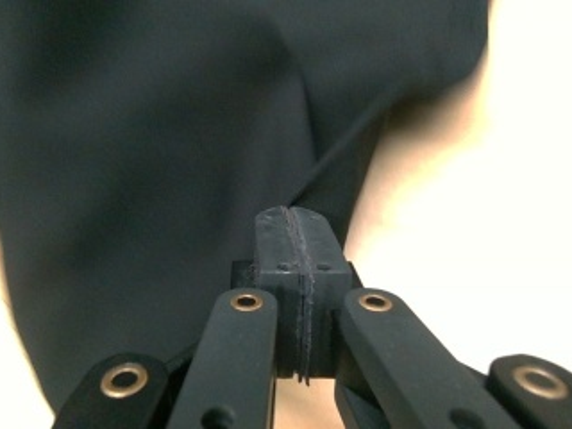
> does the camera sit more than 27cm from the trousers @ (97, 134)
nope
> Please tell me whether the point at (304, 265) or the point at (458, 261) is farther from the camera. Reply in plain English.
Out of the point at (304, 265) and the point at (458, 261), the one further from the camera is the point at (458, 261).
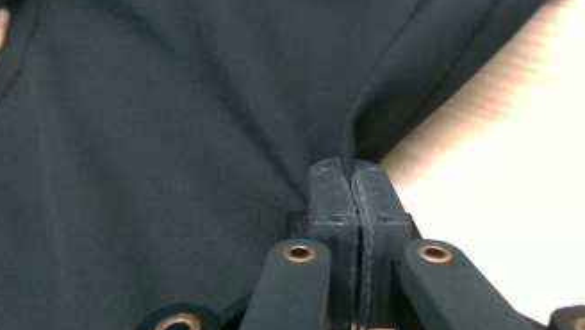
> does the camera sit more than 30cm from the point at (395, 68)
nope
> Please tell me whether the point at (484, 95) or the point at (47, 166) is farther from the camera. Reply in plain English.
Out of the point at (484, 95) and the point at (47, 166), the one further from the camera is the point at (47, 166).
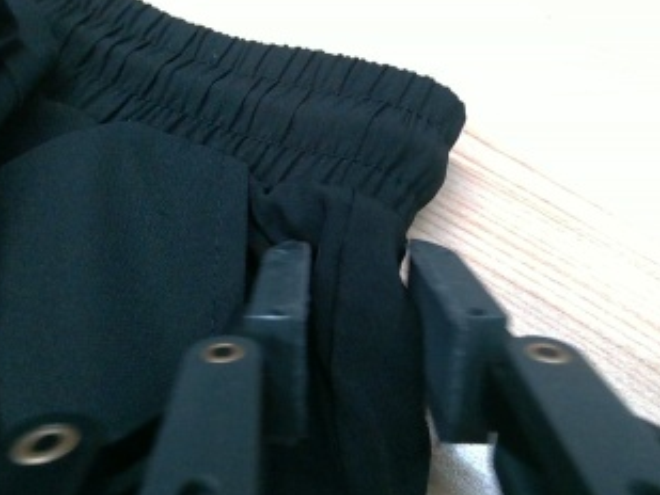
> does the camera sit more than 10cm from the point at (195, 380)
nope
> Please tell me whether the point at (107, 299) or the elastic waistband @ (295, 99) is farther from the camera. Reply in plain English.
Out of the point at (107, 299) and the elastic waistband @ (295, 99), the one further from the camera is the elastic waistband @ (295, 99).
